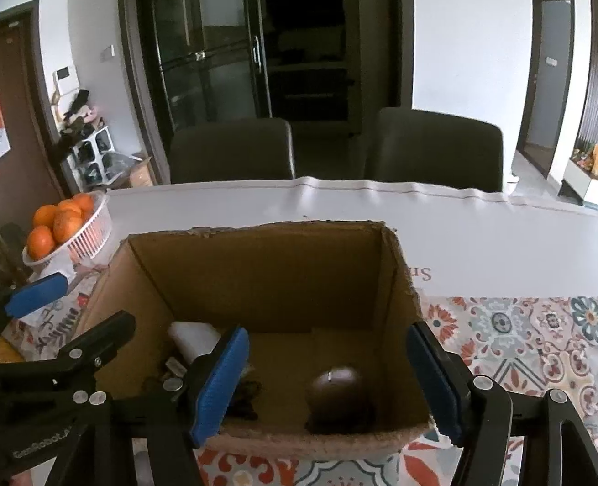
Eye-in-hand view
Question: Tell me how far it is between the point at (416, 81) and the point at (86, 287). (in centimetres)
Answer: 136.3

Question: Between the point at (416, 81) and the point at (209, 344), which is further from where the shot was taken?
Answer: point at (416, 81)

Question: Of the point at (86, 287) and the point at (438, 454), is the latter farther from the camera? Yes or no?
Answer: No

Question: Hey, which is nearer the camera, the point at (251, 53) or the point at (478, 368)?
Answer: point at (478, 368)

